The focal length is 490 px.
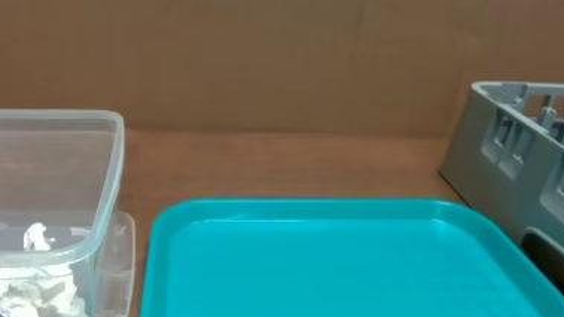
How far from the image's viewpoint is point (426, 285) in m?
0.377

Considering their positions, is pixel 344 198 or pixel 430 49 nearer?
pixel 344 198

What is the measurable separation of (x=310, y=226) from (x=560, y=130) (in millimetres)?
336

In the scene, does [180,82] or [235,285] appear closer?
[235,285]

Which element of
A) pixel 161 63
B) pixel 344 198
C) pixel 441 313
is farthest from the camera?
pixel 161 63

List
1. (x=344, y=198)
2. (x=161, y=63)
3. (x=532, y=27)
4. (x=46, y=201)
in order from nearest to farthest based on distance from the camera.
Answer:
(x=46, y=201) < (x=344, y=198) < (x=161, y=63) < (x=532, y=27)

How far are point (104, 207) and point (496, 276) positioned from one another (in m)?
0.311

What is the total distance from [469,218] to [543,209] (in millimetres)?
64

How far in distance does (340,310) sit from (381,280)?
0.169ft

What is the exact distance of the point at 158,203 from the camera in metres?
0.452

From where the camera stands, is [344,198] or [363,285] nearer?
[363,285]

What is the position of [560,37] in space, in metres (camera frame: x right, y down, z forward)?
(0.337, -0.145, 0.629)

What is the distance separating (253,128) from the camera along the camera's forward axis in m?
0.628

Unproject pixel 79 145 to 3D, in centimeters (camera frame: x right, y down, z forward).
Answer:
(-15.7, -1.0, 36.4)

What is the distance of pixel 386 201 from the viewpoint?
1.510ft

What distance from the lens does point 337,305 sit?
346 millimetres

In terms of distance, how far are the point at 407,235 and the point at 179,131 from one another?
1.020 ft

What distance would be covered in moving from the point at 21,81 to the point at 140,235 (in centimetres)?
29.6

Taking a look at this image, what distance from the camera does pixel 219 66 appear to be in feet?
1.924

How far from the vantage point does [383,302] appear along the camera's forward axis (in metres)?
0.354

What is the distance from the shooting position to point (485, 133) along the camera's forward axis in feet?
1.613

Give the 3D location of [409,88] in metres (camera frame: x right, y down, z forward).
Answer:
(0.159, -0.086, 0.632)

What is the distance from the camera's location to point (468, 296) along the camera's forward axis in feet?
1.211
